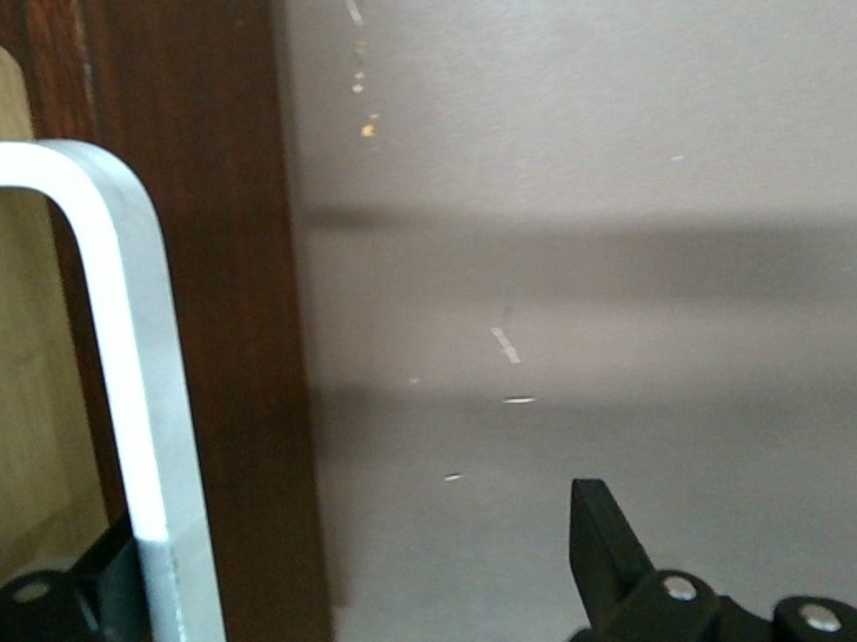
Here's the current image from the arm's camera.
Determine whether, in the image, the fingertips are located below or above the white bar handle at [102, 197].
below

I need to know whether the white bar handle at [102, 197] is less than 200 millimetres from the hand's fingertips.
yes

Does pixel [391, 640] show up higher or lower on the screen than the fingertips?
lower

